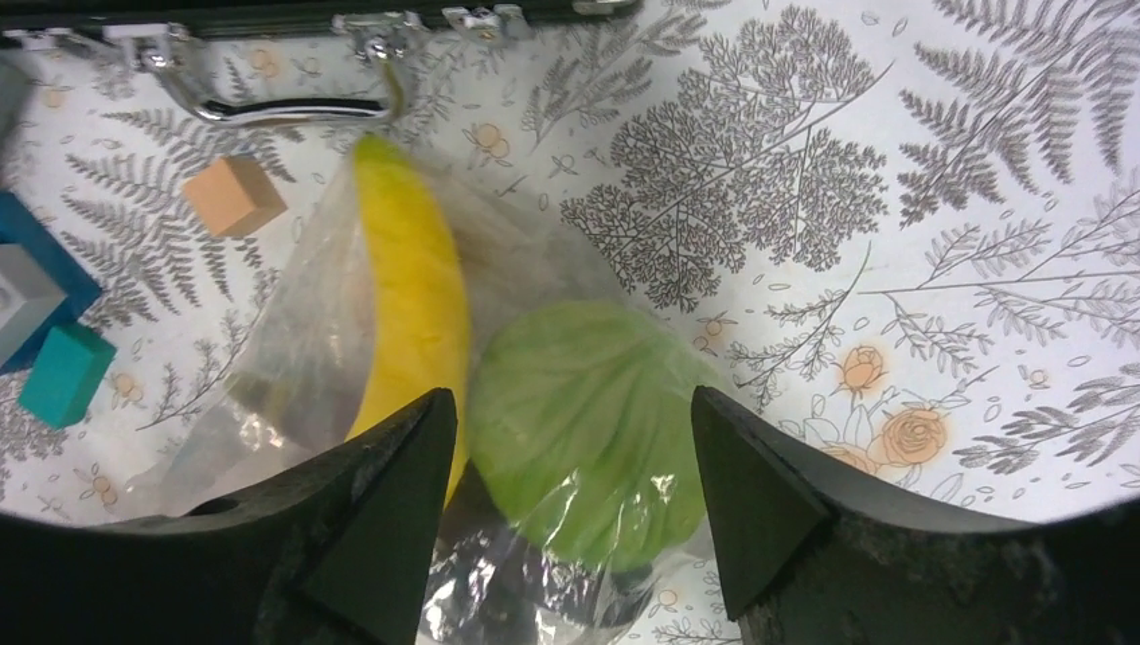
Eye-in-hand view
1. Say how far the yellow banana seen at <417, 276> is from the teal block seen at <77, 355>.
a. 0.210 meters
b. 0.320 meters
a. 0.210 meters
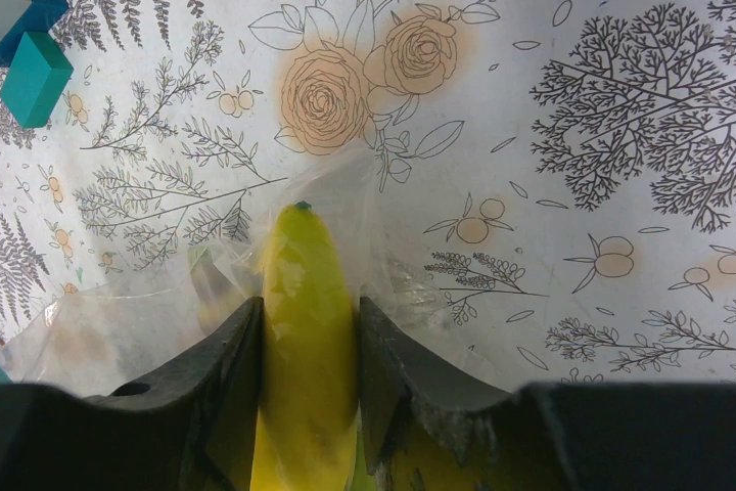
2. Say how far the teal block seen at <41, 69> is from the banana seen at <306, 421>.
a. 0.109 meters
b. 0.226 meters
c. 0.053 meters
b. 0.226 meters
